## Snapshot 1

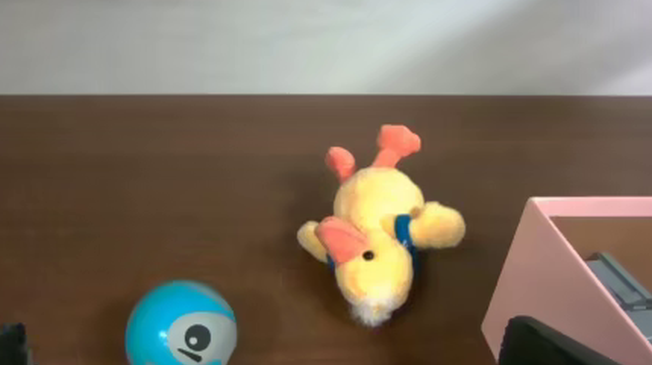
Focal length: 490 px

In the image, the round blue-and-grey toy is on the left.
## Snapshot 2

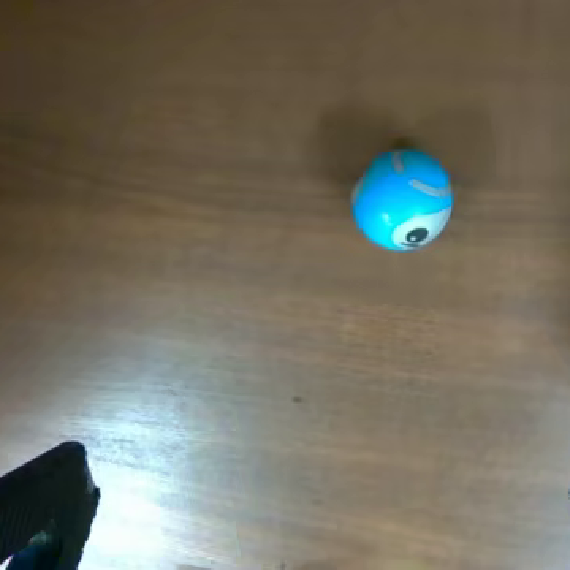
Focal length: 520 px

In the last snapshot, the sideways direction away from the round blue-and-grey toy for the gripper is left.
